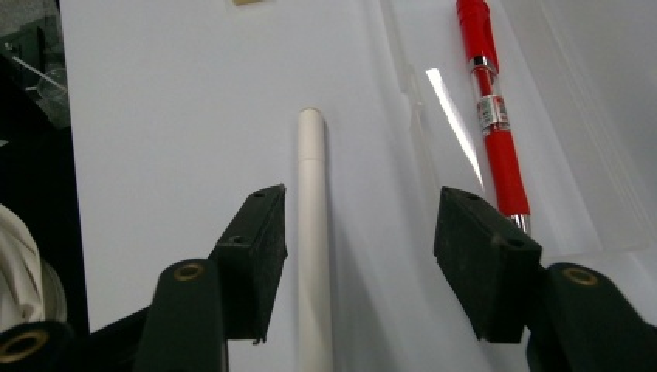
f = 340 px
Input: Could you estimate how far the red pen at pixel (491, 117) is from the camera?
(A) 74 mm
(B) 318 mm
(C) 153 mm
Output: C
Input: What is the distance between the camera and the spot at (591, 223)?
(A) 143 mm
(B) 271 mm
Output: A
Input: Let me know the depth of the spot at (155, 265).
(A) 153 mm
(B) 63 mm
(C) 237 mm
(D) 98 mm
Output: A
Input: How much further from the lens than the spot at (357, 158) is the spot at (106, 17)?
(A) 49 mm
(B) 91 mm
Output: A
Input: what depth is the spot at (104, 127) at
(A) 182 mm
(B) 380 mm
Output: A
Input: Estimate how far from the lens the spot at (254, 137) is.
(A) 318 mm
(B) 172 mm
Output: B
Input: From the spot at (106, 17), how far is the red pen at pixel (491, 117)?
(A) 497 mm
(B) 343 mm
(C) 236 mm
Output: C
